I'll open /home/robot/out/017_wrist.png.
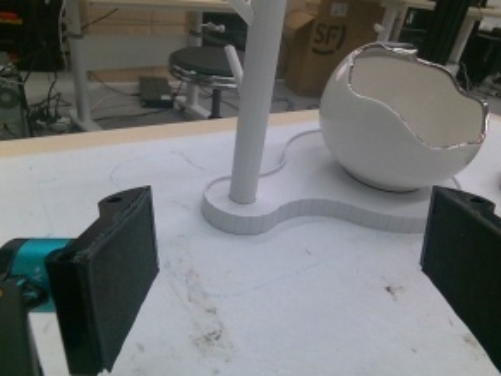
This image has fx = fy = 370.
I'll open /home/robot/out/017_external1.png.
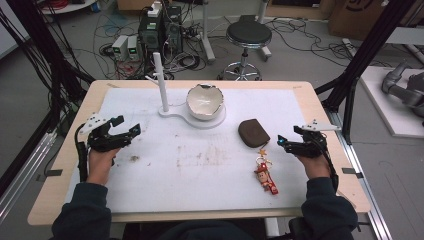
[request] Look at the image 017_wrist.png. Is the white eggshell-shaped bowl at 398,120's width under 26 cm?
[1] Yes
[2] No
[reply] 1
